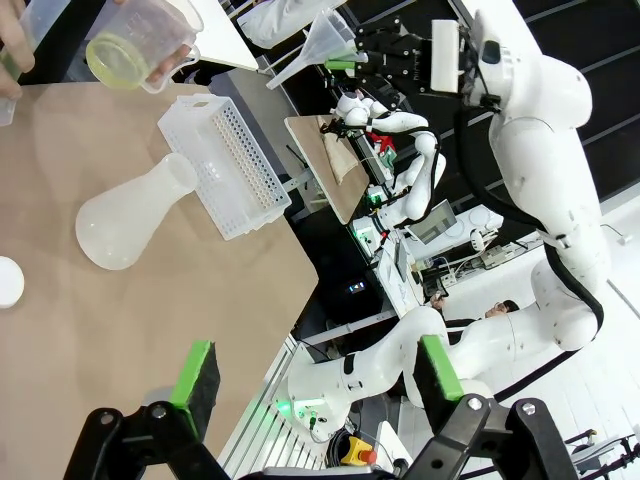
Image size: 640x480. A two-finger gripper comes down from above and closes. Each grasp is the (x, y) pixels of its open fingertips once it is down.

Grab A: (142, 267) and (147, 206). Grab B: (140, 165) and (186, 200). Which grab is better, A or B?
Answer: B

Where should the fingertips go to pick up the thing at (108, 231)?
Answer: [[139, 165], [176, 215]]

